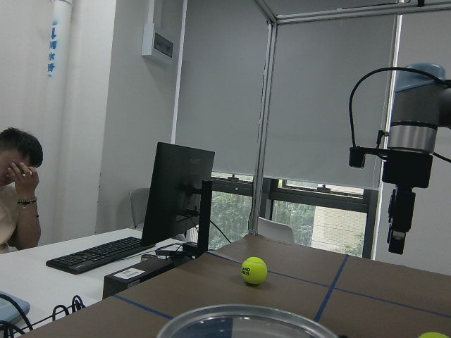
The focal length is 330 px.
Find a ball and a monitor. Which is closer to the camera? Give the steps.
Ball: at (254, 270), depth ~ 83.7 cm
Monitor: at (179, 204), depth ~ 113.9 cm
Depths: 83.7 < 113.9
Closer to the camera: ball
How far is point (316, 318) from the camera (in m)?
0.694
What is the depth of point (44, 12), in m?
2.288
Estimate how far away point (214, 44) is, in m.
2.817
